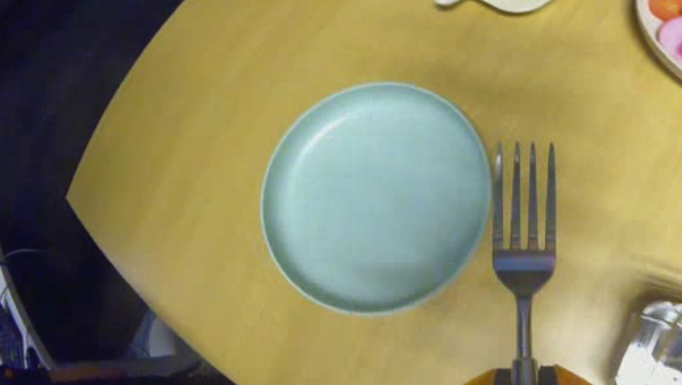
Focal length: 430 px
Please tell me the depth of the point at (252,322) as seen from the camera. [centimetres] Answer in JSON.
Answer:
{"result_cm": 40.5}
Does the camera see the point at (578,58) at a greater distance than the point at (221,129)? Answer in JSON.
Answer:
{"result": false}
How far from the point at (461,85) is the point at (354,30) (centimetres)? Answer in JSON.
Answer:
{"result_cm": 15.0}
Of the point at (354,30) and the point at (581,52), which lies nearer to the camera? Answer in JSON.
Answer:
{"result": "point at (581,52)"}
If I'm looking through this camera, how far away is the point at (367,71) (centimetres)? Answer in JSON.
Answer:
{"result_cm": 41.9}
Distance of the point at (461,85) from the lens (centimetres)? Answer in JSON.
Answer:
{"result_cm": 37.2}
